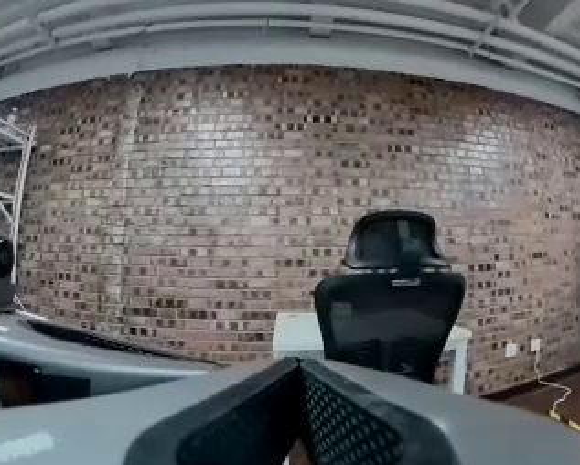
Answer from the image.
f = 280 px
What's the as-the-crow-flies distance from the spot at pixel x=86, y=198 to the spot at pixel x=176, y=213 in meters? 0.66
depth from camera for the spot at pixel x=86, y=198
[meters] 1.58
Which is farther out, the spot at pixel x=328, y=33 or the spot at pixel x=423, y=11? spot at pixel x=328, y=33
